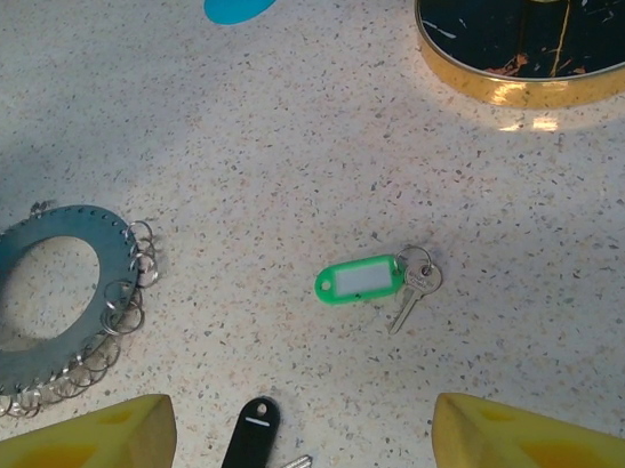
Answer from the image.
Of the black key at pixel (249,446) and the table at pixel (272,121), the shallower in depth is the black key.
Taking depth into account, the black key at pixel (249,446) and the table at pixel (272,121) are 207mm apart.
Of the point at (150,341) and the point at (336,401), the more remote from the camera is the point at (150,341).
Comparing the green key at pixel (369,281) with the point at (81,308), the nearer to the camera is the green key at pixel (369,281).
